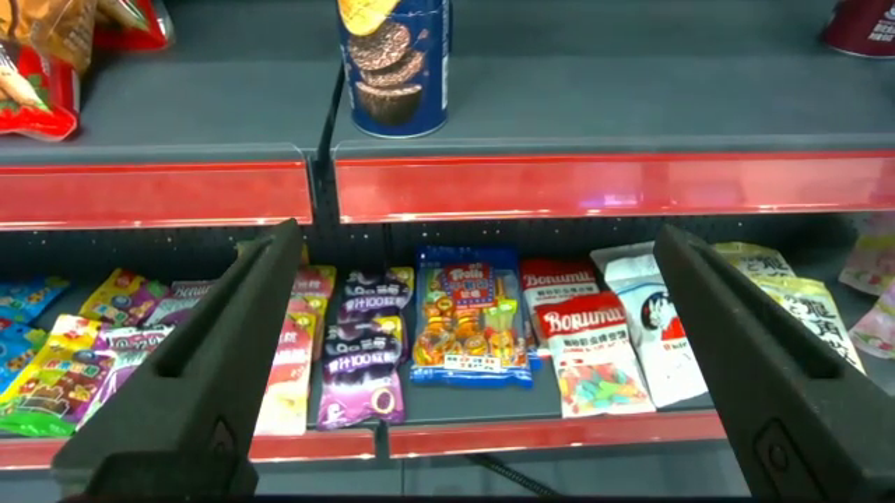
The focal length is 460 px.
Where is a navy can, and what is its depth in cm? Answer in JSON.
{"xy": [396, 30], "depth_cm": 24.9}
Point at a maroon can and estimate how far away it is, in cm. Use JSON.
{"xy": [859, 34], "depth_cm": 39.0}
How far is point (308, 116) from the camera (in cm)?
31.7
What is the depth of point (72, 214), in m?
0.291
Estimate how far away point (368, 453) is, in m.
0.588
